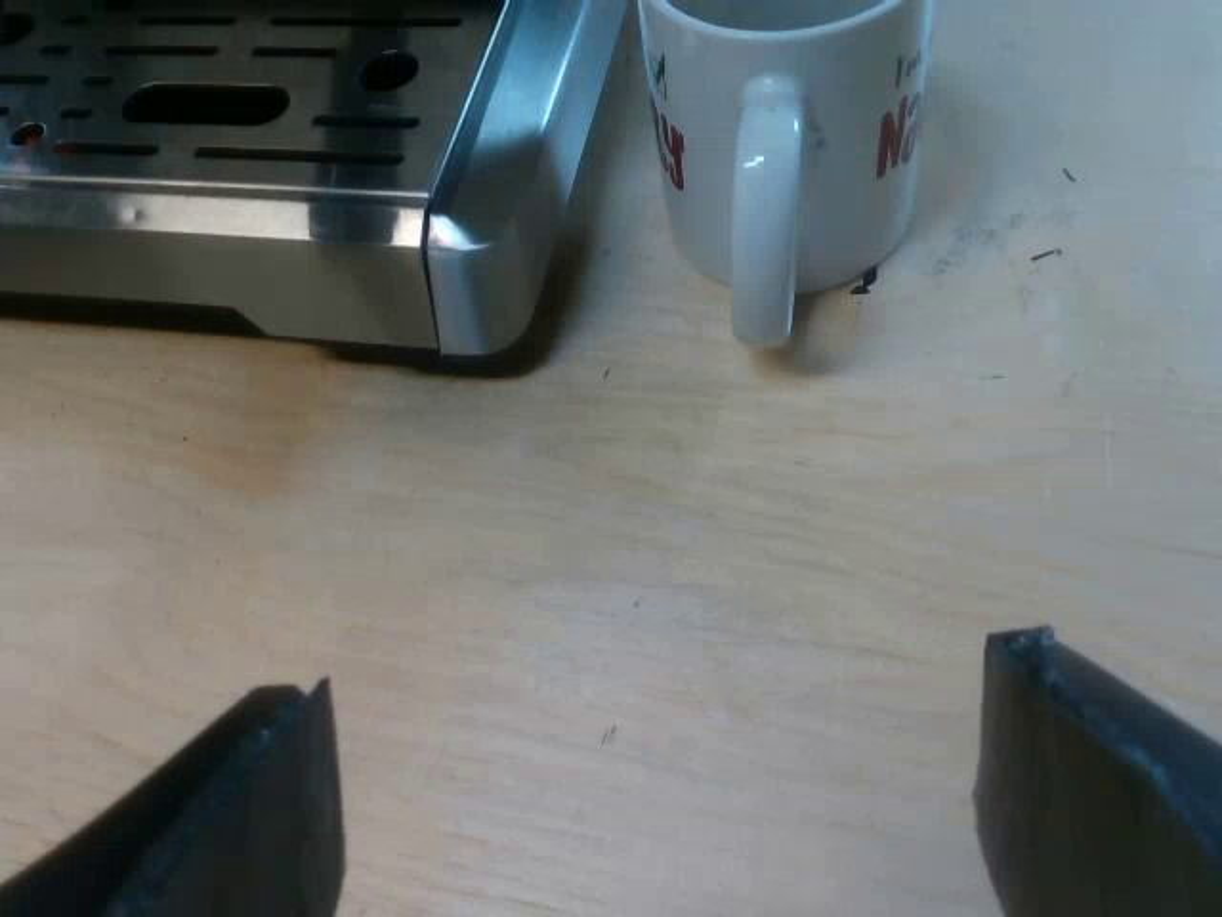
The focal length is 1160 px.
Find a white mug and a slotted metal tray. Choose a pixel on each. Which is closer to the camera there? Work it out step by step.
White mug: pixel (787, 144), depth ~ 28.9 cm
Slotted metal tray: pixel (189, 106), depth ~ 37.4 cm
Comparison: 28.9 < 37.4
Closer: white mug
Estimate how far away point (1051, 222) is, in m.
0.372
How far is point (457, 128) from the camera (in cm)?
34.4
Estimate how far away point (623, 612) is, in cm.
31.4
